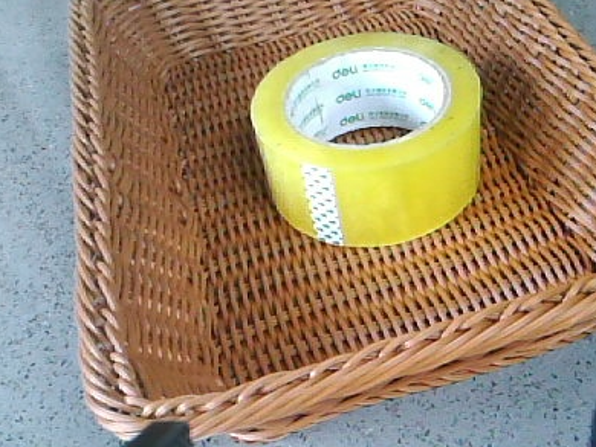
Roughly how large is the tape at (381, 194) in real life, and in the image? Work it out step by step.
Real size: about 10.1 cm
Edge pixels: (257, 138), (479, 138)
Apparent size = 479 - 257 = 222 px
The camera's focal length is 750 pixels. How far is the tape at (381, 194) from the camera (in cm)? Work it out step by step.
Distance = focal length * real size / apparent size = 750 * 10.1 / 222 = 34.1 cm
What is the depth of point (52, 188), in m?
0.419
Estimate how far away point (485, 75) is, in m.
0.421
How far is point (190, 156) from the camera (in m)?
0.410
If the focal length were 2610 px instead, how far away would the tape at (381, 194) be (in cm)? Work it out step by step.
Distance = focal length * real size / apparent size = 2610 * 10.1 / 222 = 118.7 cm
